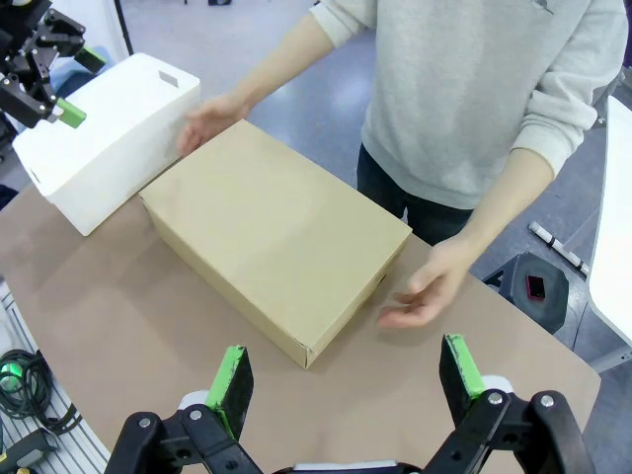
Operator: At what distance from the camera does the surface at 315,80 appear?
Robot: 240.0 cm.
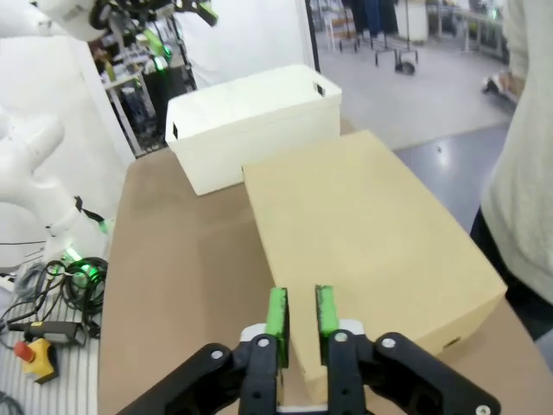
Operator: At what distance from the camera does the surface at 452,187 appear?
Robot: 185.6 cm.
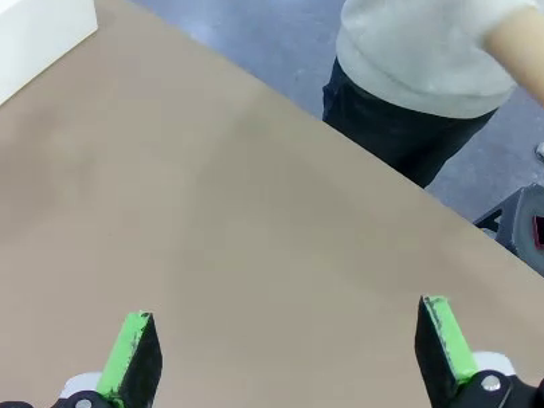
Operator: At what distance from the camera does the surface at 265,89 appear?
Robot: 65.0 cm.
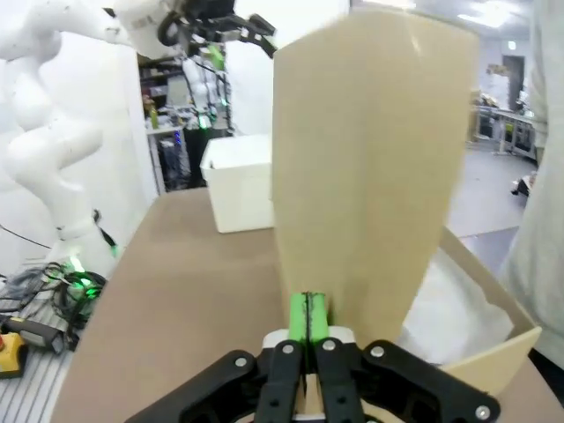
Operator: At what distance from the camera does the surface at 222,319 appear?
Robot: 42.4 cm.
